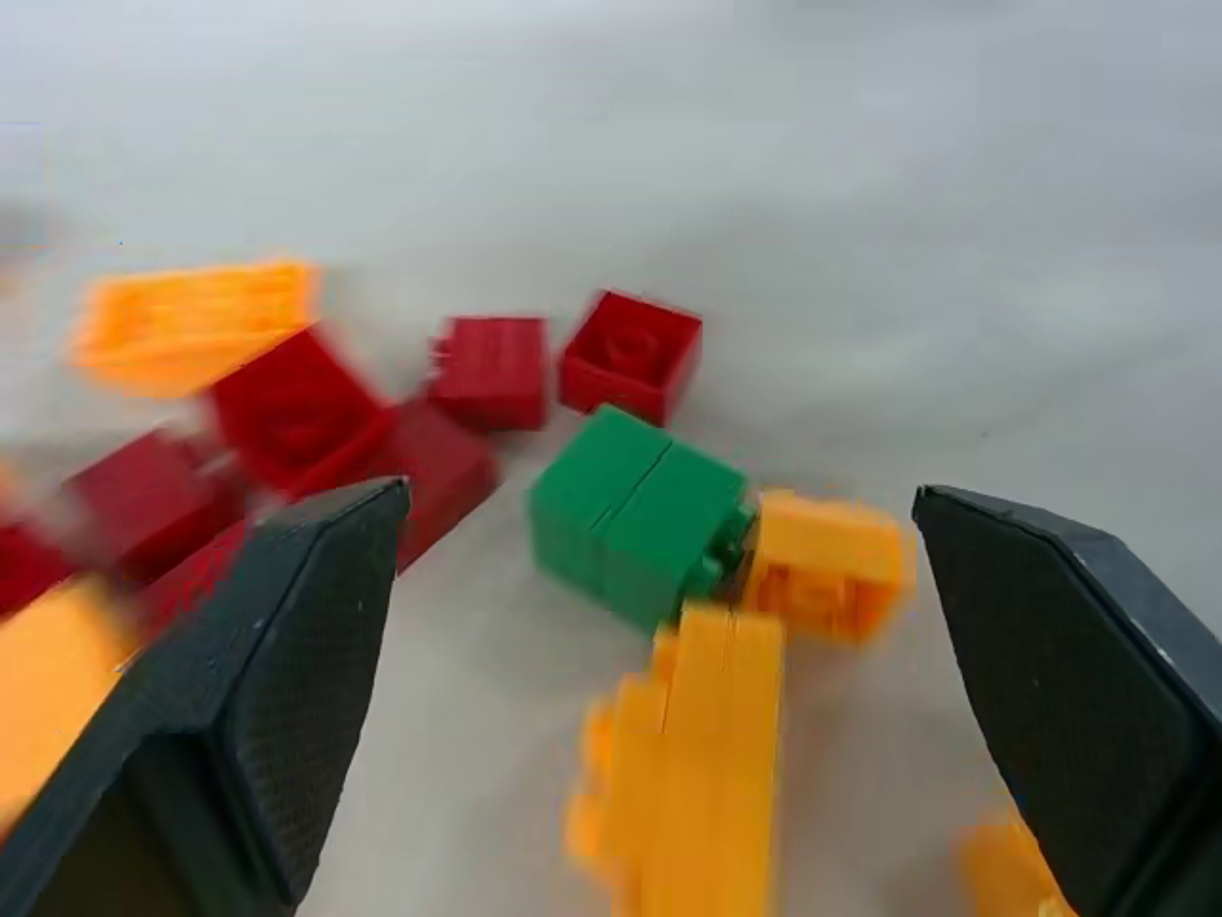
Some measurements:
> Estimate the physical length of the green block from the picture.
Approximately 0.042 m.
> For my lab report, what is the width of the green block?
Approximately 0.025 m.
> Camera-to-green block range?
Approximately 0.158 m.
